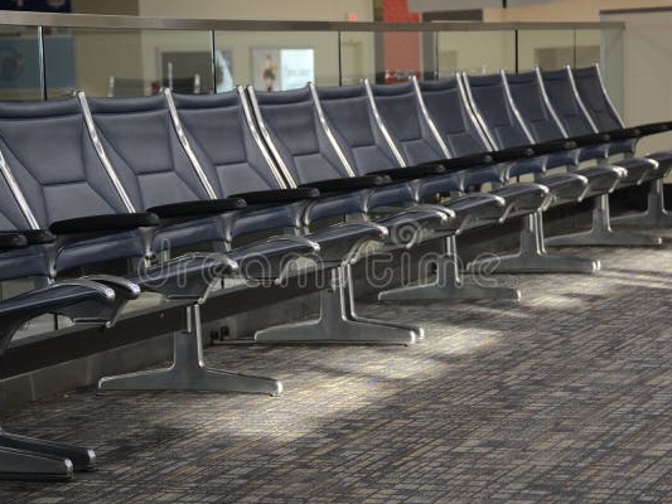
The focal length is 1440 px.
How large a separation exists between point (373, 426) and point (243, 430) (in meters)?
0.36

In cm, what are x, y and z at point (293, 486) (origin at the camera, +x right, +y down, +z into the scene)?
(-10, 55, 336)

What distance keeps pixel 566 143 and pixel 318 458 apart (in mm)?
3433

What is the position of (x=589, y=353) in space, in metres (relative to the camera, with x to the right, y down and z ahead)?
(0.86, 0.34, 4.88)

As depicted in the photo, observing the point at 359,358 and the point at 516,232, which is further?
the point at 516,232

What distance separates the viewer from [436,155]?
6.35 meters

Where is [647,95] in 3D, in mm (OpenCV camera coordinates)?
(2061, -1039, 9520)

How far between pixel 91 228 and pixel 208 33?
189 centimetres

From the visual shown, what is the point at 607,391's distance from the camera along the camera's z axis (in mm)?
4278

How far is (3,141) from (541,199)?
299cm

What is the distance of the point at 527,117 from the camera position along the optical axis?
24.7ft

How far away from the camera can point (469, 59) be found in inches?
303

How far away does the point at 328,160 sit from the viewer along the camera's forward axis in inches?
221

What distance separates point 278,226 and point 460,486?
1899mm

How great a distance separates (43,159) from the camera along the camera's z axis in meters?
4.27

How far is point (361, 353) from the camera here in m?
5.06

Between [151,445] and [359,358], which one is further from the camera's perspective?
[359,358]

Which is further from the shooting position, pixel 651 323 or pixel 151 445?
pixel 651 323

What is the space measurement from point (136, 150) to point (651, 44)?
18.4 ft

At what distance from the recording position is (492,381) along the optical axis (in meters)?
4.49

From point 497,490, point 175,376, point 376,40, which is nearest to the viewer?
point 497,490

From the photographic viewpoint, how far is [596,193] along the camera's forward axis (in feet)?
24.0

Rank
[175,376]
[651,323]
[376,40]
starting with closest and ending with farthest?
[175,376] → [651,323] → [376,40]
